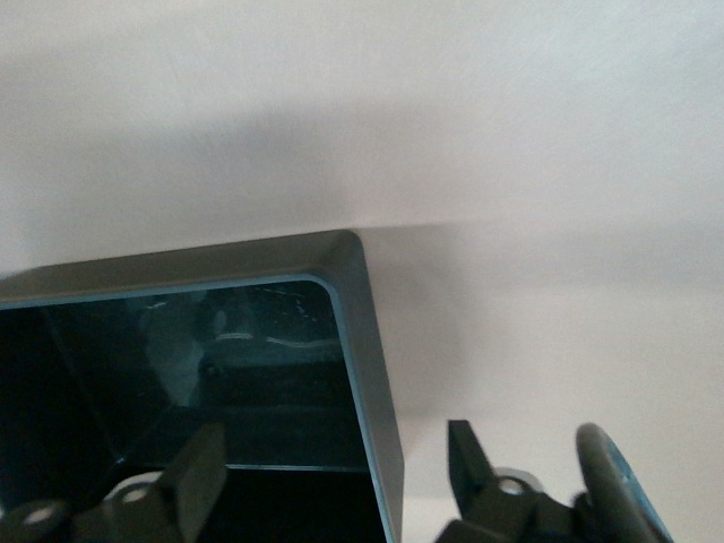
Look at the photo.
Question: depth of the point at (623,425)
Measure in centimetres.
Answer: 32.9 cm.

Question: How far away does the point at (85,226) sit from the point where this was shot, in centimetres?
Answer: 35.3 cm.

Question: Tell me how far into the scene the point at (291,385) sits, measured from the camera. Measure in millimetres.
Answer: 365 mm.

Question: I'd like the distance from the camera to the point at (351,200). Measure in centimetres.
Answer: 30.1 cm.

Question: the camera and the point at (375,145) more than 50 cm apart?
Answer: No.

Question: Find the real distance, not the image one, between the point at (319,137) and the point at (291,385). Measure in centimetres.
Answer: 20.1 cm.

